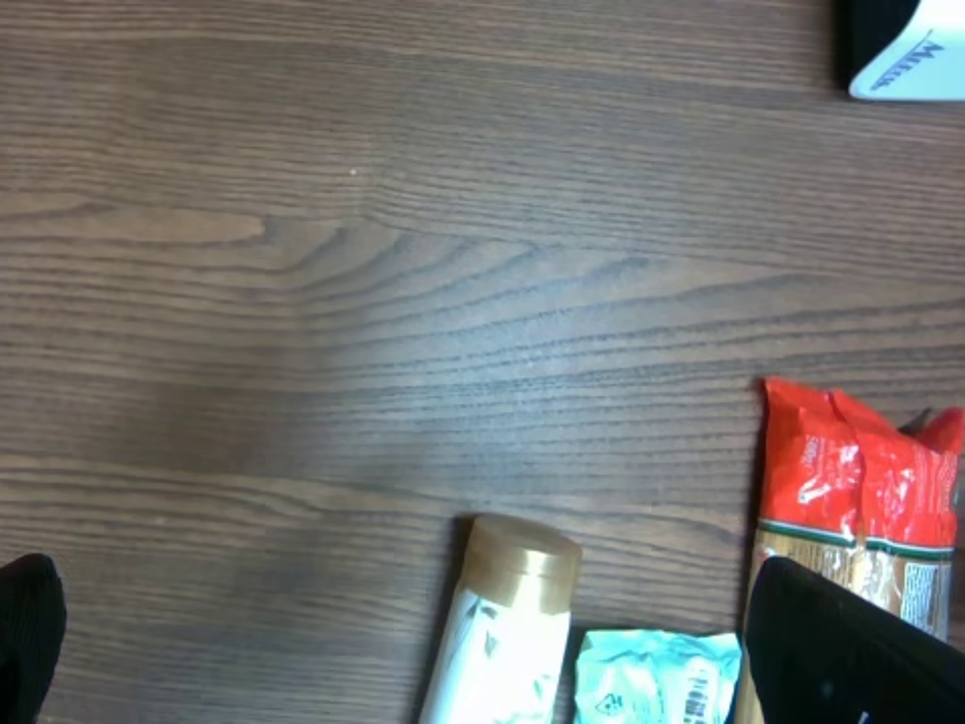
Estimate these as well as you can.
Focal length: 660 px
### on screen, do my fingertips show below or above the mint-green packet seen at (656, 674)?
above

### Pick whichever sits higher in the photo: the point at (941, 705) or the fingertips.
the fingertips

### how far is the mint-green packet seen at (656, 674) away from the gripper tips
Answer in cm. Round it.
24 centimeters

